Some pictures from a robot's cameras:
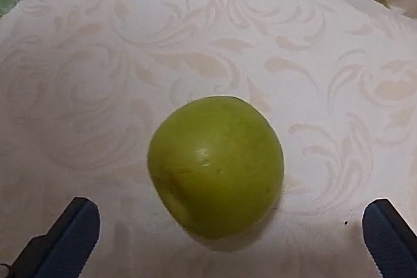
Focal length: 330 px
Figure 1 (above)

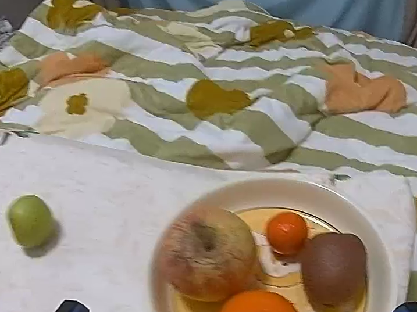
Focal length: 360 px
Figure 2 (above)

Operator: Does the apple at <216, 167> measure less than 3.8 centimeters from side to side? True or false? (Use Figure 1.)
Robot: false
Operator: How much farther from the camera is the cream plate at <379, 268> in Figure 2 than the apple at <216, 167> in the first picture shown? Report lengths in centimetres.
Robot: 16.7
